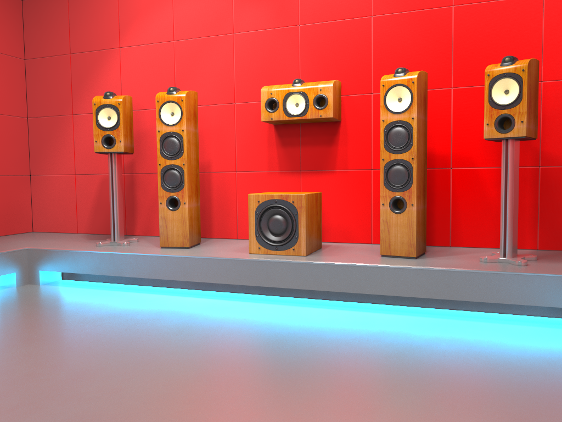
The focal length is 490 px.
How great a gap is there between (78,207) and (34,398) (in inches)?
110

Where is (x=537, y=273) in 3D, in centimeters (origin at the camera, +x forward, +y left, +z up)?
(224, -118, -29)

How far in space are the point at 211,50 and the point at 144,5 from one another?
0.70 metres

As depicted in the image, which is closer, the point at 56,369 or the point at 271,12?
the point at 56,369

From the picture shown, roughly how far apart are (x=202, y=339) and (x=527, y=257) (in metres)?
1.74

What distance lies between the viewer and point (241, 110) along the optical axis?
3549 mm

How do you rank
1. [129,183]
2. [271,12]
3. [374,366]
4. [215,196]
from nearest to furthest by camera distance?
1. [374,366]
2. [271,12]
3. [215,196]
4. [129,183]

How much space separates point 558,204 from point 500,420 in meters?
1.91

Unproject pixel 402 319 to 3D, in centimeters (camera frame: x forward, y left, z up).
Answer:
(240, -60, -53)

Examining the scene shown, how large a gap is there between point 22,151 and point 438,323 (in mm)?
3683

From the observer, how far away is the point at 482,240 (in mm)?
3044

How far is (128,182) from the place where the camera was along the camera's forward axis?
3.93 metres

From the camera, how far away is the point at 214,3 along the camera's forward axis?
11.7 feet

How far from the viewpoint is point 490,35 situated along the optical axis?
295cm

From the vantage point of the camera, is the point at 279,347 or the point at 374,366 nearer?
the point at 374,366

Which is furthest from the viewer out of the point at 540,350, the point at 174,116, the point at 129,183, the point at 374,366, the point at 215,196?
the point at 129,183

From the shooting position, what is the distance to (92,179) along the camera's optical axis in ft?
13.3

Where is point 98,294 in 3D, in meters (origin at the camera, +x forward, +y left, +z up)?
(3.00, 1.12, -0.52)

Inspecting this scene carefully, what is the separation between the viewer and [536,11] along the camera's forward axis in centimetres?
286

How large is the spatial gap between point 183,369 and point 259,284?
966 mm

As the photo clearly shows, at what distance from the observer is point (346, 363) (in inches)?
72.6

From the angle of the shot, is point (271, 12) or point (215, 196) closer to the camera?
point (271, 12)

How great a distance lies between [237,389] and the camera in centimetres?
162
